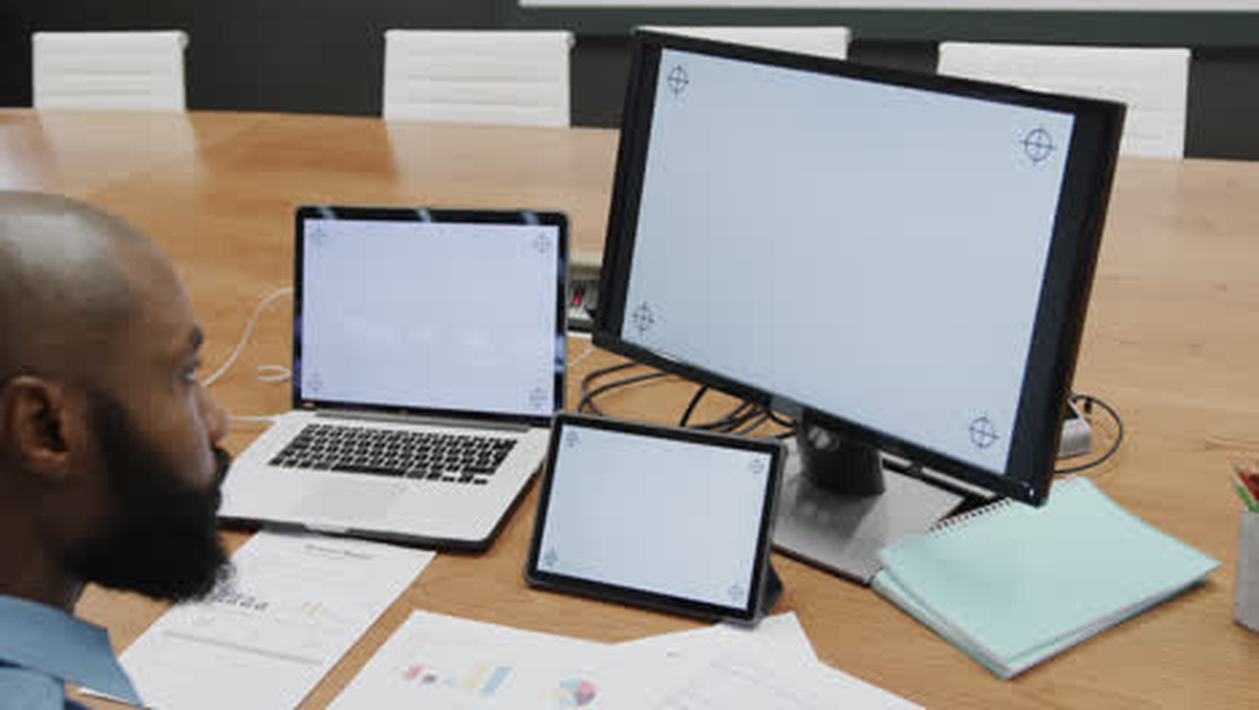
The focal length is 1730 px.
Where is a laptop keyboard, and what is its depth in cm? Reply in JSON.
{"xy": [396, 453], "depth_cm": 196.9}
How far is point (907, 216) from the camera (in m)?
1.68
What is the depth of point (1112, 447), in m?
1.97
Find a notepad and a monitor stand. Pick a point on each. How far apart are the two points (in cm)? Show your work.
Notepad: pixel (1037, 576), depth ≈ 172.5 cm
Monitor stand: pixel (848, 504), depth ≈ 186.0 cm
Gap in the image plane ≈ 18.1 cm
Depth gap = 186.0 − 172.5 = 13.5 cm
Straight-line distance = √(gap in the image plane² + depth gap²) = √(18.1² + 13.5²) = 22.6 cm
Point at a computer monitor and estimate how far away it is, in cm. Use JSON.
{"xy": [859, 264], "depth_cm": 172.2}
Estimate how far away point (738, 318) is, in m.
1.82
